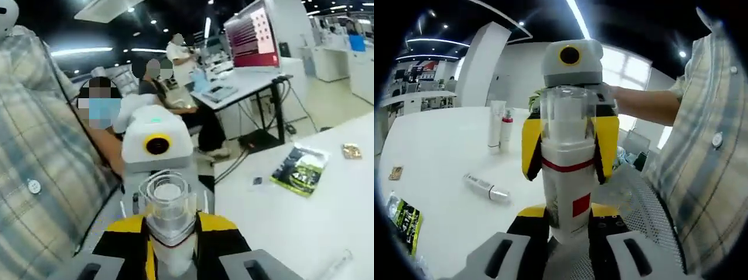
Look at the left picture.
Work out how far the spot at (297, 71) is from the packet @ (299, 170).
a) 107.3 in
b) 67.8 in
b
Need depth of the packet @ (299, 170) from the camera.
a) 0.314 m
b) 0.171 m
a
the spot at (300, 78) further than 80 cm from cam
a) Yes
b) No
a
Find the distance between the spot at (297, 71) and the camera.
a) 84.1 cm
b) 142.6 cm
b
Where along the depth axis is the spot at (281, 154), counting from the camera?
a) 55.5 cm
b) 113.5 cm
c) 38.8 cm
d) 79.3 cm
c
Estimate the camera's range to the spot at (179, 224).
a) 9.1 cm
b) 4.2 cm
a
